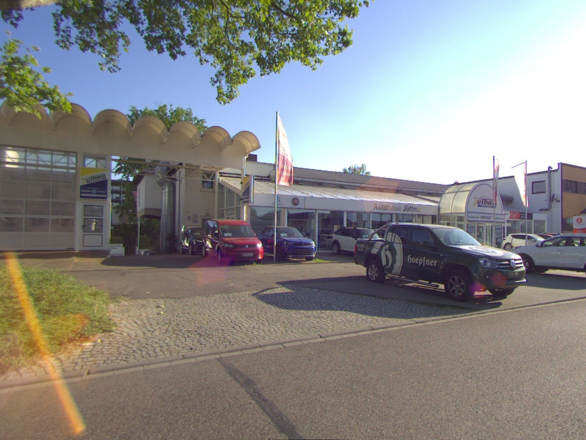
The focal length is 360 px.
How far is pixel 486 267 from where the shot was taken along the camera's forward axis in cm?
798

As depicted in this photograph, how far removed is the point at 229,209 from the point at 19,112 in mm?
13437

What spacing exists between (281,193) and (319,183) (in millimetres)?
9100

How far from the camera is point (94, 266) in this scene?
39.9ft

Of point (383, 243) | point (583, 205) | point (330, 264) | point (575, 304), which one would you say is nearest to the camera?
point (575, 304)

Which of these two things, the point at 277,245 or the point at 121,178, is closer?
the point at 277,245

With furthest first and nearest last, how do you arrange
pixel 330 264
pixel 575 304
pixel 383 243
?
1. pixel 330 264
2. pixel 383 243
3. pixel 575 304

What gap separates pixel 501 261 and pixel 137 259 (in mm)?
13115

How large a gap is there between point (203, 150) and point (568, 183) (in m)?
39.6

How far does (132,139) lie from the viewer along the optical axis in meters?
17.6

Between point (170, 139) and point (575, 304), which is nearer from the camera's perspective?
point (575, 304)

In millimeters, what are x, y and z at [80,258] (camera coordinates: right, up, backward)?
(-8006, -1402, -14047)

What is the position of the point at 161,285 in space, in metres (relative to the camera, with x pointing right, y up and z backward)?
(-3.26, -1.57, -9.13)

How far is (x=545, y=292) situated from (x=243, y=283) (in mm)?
8045

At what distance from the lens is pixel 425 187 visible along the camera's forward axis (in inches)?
1362

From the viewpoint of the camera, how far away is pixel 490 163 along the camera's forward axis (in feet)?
75.9

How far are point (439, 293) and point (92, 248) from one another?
47.7 feet

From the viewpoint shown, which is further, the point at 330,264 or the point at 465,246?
the point at 330,264

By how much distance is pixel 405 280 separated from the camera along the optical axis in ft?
36.8

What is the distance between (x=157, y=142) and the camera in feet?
59.4

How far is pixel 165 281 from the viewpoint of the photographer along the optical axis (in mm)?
9764

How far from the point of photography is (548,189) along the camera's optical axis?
37326mm

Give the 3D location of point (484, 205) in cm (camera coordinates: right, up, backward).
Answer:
(1404, 103, -2575)
